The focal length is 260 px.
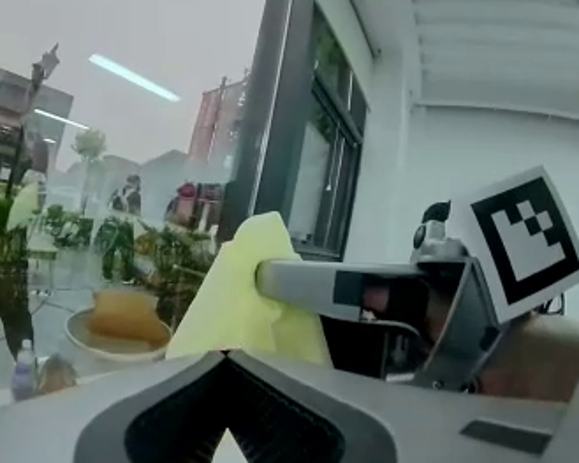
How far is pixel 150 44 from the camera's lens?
629mm

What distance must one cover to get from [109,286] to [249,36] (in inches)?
43.37

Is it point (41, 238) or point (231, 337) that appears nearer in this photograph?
point (231, 337)

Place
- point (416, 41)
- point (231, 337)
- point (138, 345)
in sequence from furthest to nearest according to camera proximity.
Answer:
point (416, 41) → point (138, 345) → point (231, 337)

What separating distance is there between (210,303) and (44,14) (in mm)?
794

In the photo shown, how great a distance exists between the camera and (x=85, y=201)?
21.82 inches

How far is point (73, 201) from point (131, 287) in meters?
0.313

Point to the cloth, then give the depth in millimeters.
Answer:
[247, 293], 176 millimeters

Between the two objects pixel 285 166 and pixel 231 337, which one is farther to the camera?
pixel 285 166

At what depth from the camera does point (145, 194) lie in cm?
70.8

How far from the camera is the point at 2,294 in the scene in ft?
1.255

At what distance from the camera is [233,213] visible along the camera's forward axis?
95.0cm

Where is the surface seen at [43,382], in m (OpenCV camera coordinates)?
(-0.652, 0.444, 0.474)

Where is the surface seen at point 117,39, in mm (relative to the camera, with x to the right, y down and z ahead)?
(-452, -551, 535)

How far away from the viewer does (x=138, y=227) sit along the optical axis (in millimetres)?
698

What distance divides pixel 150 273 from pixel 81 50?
2.246 feet

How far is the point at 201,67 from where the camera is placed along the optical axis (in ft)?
2.652

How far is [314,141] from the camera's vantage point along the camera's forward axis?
125.7 centimetres
